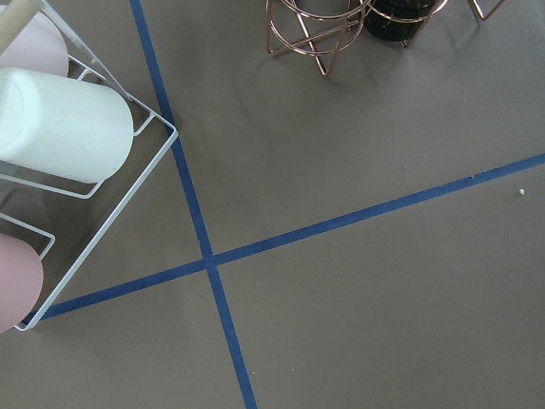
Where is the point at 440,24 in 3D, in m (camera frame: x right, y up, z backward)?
(0.175, 0.187, -0.456)

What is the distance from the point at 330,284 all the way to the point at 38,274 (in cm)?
25.2

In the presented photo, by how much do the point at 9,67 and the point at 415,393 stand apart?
418 mm

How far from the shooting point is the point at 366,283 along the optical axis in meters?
0.42

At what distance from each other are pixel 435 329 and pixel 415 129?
0.20m

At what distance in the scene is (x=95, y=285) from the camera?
0.42 m

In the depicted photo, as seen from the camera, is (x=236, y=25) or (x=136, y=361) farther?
(x=236, y=25)

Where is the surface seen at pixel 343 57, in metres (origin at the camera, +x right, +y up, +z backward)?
(0.073, 0.150, -0.449)

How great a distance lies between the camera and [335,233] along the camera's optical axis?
42.8 centimetres

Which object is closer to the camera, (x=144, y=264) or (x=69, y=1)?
(x=144, y=264)

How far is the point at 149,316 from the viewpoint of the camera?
41.5 cm

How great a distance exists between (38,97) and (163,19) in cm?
22.0

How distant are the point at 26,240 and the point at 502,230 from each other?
459 millimetres

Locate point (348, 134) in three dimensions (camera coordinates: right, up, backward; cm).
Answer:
(7.6, 7.0, -44.0)

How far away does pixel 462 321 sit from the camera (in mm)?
421

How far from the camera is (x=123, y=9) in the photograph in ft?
1.47

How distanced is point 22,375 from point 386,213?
0.37 metres

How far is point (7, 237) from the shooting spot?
1.134ft

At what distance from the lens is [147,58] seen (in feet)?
1.46

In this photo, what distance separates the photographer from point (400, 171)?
0.44 metres

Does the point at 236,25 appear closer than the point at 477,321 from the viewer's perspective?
No
